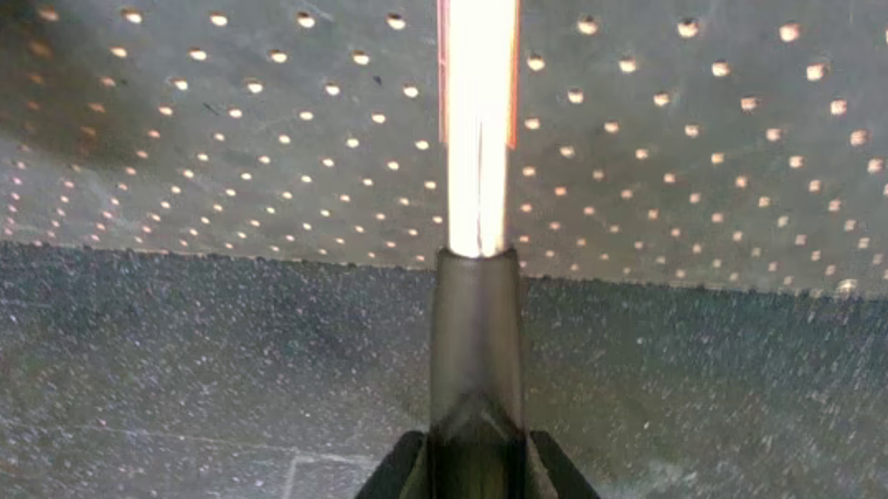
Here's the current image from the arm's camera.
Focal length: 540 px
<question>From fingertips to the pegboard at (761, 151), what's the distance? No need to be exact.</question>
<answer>roughly 14 cm</answer>
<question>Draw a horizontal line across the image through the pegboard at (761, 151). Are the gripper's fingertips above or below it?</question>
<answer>below</answer>
